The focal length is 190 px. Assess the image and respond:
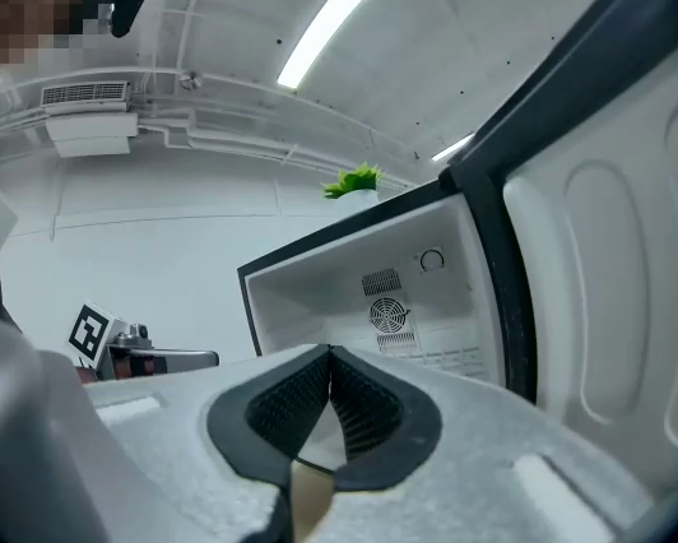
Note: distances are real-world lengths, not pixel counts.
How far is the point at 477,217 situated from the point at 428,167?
5.06m

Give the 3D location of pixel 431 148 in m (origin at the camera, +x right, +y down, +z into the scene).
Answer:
(2.072, -2.679, 3.495)

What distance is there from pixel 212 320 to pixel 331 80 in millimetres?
3265

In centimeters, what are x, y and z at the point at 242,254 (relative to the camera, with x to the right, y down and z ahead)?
(-107.5, -17.9, 199.7)

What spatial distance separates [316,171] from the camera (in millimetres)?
2835

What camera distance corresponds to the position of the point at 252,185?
7.112 ft

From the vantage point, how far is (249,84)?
3.748 ft

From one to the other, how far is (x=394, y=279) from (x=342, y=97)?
10.174ft

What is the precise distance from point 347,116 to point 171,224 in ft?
7.61

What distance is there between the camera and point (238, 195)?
80.48 inches

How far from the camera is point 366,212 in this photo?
8.33 inches

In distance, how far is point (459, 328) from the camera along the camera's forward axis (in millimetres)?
350

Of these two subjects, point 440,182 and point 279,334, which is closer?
point 440,182

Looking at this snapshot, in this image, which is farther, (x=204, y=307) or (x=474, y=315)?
(x=204, y=307)

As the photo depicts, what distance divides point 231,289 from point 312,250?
1.97 metres

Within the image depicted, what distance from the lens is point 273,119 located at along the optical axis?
1.95 m

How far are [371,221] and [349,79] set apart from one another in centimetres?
301.4

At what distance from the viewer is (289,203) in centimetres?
245.5

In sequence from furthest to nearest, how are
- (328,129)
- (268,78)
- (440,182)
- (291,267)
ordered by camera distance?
(328,129) > (268,78) > (291,267) > (440,182)

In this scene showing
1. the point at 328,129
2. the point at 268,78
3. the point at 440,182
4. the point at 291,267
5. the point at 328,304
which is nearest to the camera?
the point at 440,182

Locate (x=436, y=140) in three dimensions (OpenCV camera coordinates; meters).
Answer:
(2.172, -2.822, 3.381)

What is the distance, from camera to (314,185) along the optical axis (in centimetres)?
275.6

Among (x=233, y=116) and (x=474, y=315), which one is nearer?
(x=474, y=315)
